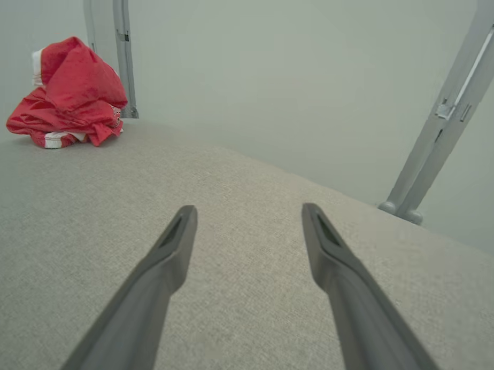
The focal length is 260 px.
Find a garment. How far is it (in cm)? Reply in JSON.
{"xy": [68, 96], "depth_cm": 38.4}
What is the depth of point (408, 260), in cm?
29.4
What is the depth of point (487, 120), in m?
0.518
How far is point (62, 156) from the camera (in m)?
0.402
